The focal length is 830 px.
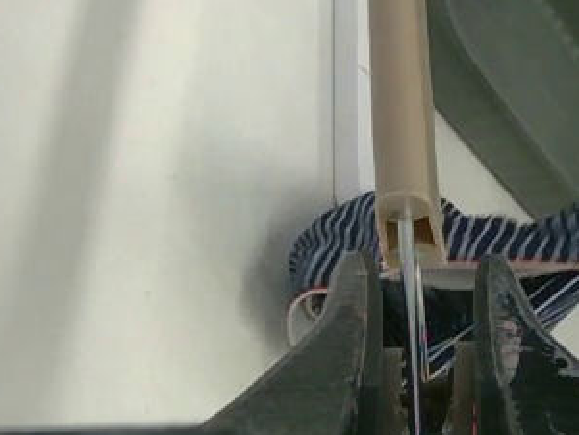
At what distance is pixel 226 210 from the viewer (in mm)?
424

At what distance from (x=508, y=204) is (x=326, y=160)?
205 mm

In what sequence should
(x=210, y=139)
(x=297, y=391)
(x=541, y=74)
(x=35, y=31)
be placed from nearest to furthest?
(x=297, y=391)
(x=35, y=31)
(x=210, y=139)
(x=541, y=74)

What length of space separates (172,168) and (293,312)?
3.63 inches

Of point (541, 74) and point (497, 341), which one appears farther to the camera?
point (541, 74)

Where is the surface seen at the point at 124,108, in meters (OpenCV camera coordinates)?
(-0.073, -0.050, 0.395)

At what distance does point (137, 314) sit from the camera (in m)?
0.376

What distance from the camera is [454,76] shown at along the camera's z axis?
0.538m

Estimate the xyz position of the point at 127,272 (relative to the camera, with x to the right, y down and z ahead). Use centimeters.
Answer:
(-6.7, 2.3, 37.7)

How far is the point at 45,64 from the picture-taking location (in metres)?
0.371

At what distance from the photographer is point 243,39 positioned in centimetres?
45.8

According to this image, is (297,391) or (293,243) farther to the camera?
(293,243)

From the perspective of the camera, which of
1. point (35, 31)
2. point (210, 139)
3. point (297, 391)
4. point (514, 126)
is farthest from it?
point (514, 126)

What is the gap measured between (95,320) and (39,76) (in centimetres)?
10.4

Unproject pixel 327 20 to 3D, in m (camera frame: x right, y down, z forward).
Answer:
(0.025, -0.122, 0.514)

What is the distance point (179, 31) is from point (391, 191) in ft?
0.999

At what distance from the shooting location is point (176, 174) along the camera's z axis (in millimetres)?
406

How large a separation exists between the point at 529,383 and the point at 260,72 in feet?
1.278

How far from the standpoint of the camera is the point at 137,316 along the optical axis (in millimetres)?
376

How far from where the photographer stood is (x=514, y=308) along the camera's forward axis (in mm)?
113

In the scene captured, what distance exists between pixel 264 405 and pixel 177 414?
0.302 m

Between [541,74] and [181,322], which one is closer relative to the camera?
[181,322]

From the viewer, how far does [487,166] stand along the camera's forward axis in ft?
2.000
